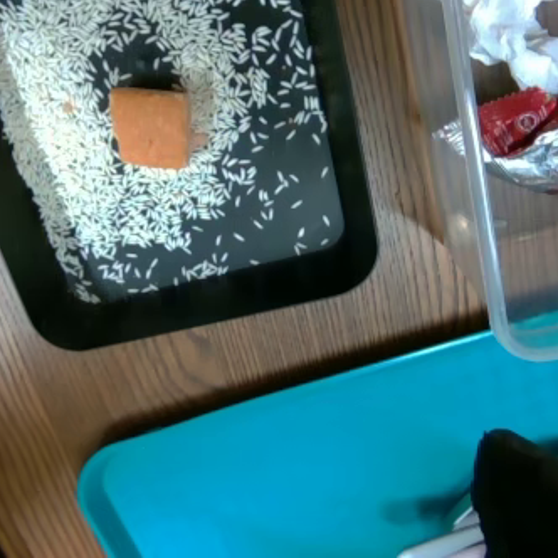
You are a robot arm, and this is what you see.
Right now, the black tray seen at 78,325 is 0.234 m from the gripper tips.
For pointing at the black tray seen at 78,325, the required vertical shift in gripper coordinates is down.
